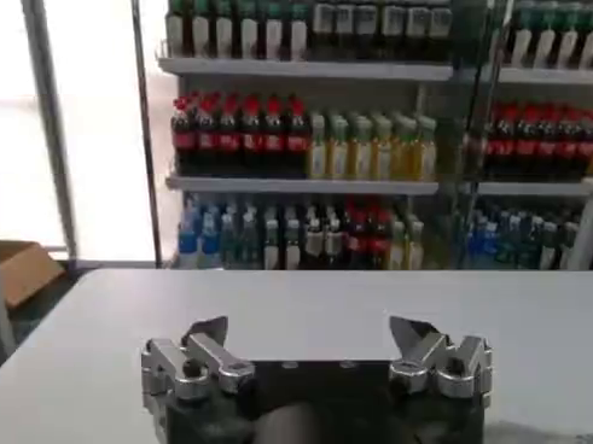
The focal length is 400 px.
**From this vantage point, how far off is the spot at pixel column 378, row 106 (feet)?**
5.2

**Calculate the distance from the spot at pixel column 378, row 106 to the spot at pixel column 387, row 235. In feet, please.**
1.8

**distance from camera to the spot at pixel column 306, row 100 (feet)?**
5.1

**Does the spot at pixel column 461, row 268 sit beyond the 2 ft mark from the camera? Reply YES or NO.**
YES.

